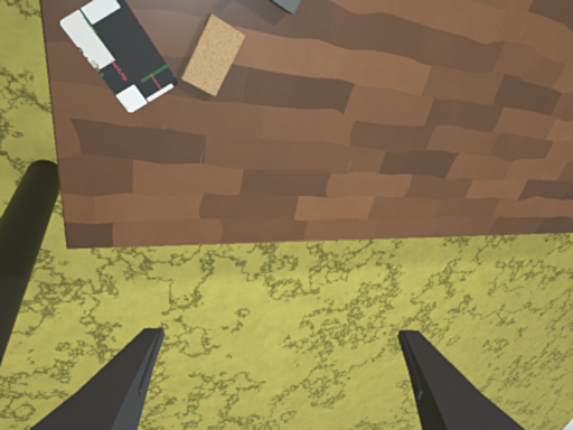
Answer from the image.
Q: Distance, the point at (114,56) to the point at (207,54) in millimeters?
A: 79 mm
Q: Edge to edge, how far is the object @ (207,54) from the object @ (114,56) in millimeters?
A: 4 mm
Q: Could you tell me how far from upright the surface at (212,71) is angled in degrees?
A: 90°
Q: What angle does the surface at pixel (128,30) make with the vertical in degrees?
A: 90°
